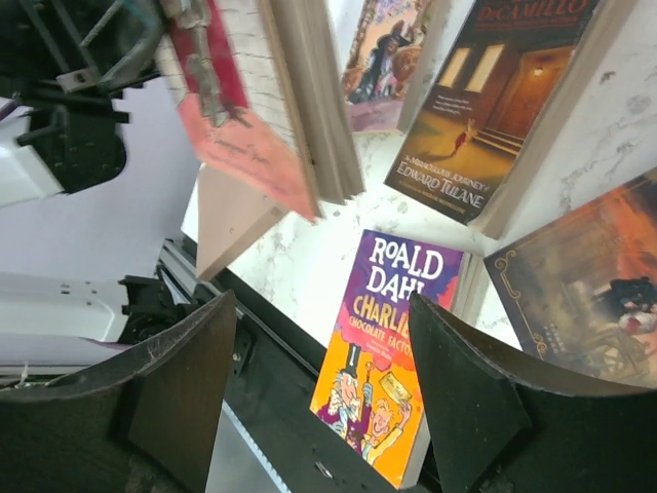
Q1. In the camera's view, should the gripper head right or left to get from the purple-covered book at pixel (382, 51) to the brown Edward Tulane book at pixel (482, 113)?
A1. Right.

Q2. Which piece, left or right, would the purple-covered book at pixel (382, 51) land in if the picture were sliced top to bottom at a point between the purple-covered book at pixel (382, 51) and the brown Edward Tulane book at pixel (482, 113)?
A2. Left.

